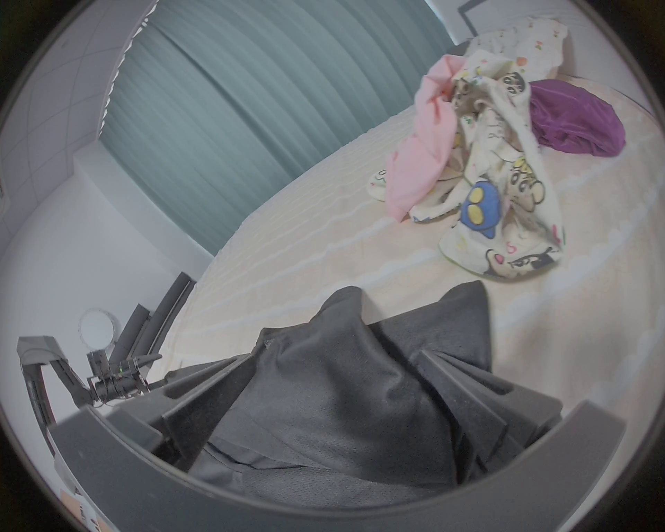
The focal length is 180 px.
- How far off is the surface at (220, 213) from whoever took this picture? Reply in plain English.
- Roughly 1.80 m from the viewpoint.
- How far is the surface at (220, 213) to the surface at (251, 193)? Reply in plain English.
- Close to 0.53 m.
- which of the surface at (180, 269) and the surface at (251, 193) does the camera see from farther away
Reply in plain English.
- The surface at (180, 269) sits farther back.
